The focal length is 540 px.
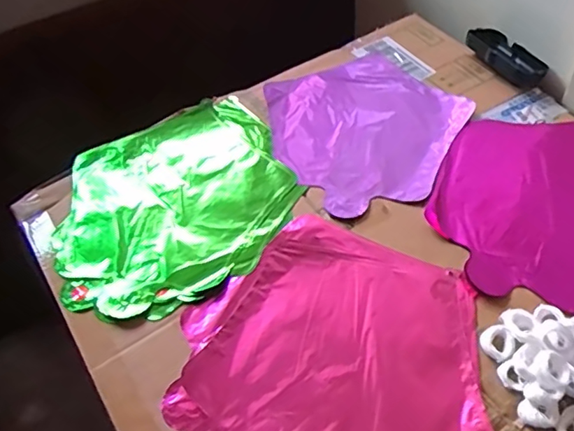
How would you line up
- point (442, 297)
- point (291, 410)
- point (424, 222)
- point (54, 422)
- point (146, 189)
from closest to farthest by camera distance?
point (291, 410) → point (442, 297) → point (424, 222) → point (146, 189) → point (54, 422)

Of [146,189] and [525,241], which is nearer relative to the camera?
[525,241]

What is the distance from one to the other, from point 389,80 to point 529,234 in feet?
0.91

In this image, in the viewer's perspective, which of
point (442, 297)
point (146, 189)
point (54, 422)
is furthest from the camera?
point (54, 422)

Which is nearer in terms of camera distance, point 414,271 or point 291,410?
point 291,410

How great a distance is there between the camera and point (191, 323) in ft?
1.59

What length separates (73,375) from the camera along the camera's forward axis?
1.12 m

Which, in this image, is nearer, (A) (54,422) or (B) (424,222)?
(B) (424,222)

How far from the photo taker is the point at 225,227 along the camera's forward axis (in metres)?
0.55

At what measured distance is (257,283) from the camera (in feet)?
1.64

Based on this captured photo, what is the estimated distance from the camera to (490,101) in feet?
2.12

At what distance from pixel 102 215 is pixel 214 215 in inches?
4.75

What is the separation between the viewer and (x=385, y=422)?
1.365 feet

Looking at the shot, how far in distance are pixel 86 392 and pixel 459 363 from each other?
866 millimetres

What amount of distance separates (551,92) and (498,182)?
0.577ft

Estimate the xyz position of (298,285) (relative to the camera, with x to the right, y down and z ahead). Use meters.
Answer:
(0.011, 0.065, 0.497)

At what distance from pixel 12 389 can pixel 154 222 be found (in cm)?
78.5

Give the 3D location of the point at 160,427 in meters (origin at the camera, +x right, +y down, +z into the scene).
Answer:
(-0.100, 0.167, 0.433)

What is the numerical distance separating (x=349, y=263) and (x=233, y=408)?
6.54 inches

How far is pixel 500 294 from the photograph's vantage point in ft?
1.57

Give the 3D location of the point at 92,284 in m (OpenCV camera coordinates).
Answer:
(-0.184, 0.065, 0.523)

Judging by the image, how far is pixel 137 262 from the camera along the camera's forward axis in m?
0.53

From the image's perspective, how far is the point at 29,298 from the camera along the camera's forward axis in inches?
48.17
